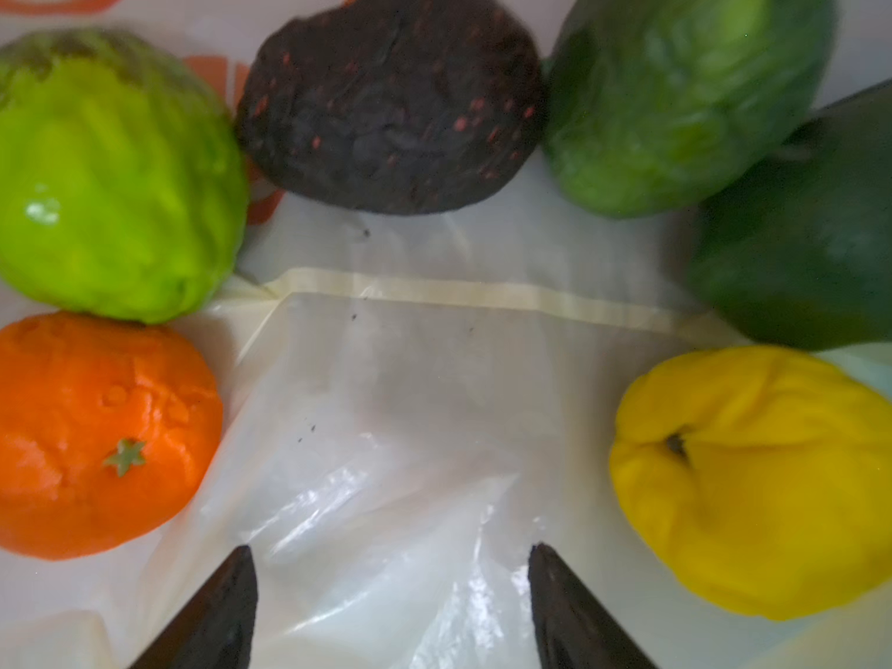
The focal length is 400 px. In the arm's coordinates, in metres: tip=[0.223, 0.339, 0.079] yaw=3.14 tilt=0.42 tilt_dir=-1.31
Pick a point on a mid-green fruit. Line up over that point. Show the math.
Mid-green fruit: pixel (675, 103)
Going straight down, the gripper lands at: (413, 464)
Offset right in the image ≈ 0.060 m
Offset up in the image ≈ 0.097 m
Image right, in the arm's axes = (cos(yaw), sin(yaw)) = (cos(3.14), sin(3.14)) = (-1.000, 0.002)
Image up, in the arm's axes = (-sin(yaw), cos(yaw)) = (-0.002, -1.000)
Move = offset right × image right + offset up × image up = 0.060 × (-1.000, 0.002) + 0.097 × (-0.002, -1.000) = (-0.060, -0.097) m
Goal = tip + move = (0.223, 0.339) + (-0.060, -0.097) = (0.163, 0.242) m
Distance to move = √((-0.060)² + (-0.097)²) = 0.114 m
Lined up before moving (within 0.02 m)? 0.114 ≥ 0.02, so no
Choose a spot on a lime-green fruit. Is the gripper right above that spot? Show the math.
Lime-green fruit: pixel (85, 189)
Going straight down, the gripper lands at: (413, 464)
Offset right in the image ≈ -0.070 m
Offset up in the image ≈ 0.084 m
Image right, in the arm's axes = (cos(yaw), sin(yaw)) = (cos(3.14), sin(3.14)) = (-1.000, 0.002)
Image up, in the arm's axes = (-sin(yaw), cos(yaw)) = (-0.002, -1.000)
Move = offset right × image right + offset up × image up = -0.070 × (-1.000, 0.002) + 0.084 × (-0.002, -1.000) = (0.070, -0.084) m
Goal = tip + move = (0.223, 0.339) + (0.070, -0.084) = (0.293, 0.255) m
Distance to move = √(0.070² + (-0.084)²) = 0.109 m
Lined up (within 0.02 m)? 0.109 ≥ 0.02, so no
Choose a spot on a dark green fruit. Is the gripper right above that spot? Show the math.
Dark green fruit: pixel (845, 224)
Going straight down, the gripper lands at: (413, 464)
Offset right in the image ≈ 0.104 m
Offset up in the image ≈ 0.075 m
Image right, in the arm's axes = (cos(yaw), sin(yaw)) = (cos(3.14), sin(3.14)) = (-1.000, 0.002)
Image up, in the arm's axes = (-sin(yaw), cos(yaw)) = (-0.002, -1.000)
Move = offset right × image right + offset up × image up = 0.104 × (-1.000, 0.002) + 0.075 × (-0.002, -1.000) = (-0.104, -0.075) m
Goal = tip + move = (0.223, 0.339) + (-0.104, -0.075) = (0.119, 0.264) m
Distance to move = √((-0.104)² + (-0.075)²) = 0.128 m
Lined up (within 0.02 m)? 0.128 ≥ 0.02, so no
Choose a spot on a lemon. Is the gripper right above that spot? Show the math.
Lemon: pixel (772, 481)
Going straight down, the gripper lands at: (413, 464)
Offset right in the image ≈ 0.086 m
Offset up in the image ≈ 0.020 m (measured in the arm's xy plane; from this camera angle, the point appears below the landing spot)
Image right, in the arm's axes = (cos(yaw), sin(yaw)) = (cos(3.14), sin(3.14)) = (-1.000, 0.002)
Image up, in the arm's axes = (-sin(yaw), cos(yaw)) = (-0.002, -1.000)
Move = offset right × image right + offset up × image up = 0.086 × (-1.000, 0.002) + 0.020 × (-0.002, -1.000) = (-0.086, -0.020) m
Goal = tip + move = (0.223, 0.339) + (-0.086, -0.020) = (0.137, 0.319) m
Distance to move = √((-0.086)² + (-0.020)²) = 0.088 m
Lined up (within 0.02 m)? 0.088 ≥ 0.02, so no
